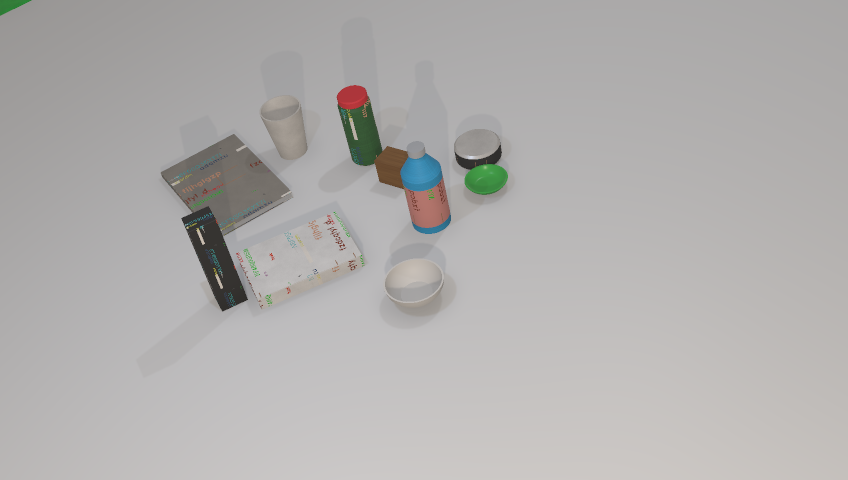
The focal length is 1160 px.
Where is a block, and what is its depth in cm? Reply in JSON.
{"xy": [391, 166], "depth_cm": 207.9}
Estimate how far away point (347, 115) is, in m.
2.085
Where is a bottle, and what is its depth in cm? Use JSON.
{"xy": [425, 190], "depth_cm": 194.1}
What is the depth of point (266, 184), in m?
2.160
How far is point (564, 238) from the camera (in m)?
1.947
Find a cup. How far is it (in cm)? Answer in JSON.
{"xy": [285, 125], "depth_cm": 215.3}
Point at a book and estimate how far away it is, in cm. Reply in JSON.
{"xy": [227, 183], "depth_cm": 218.2}
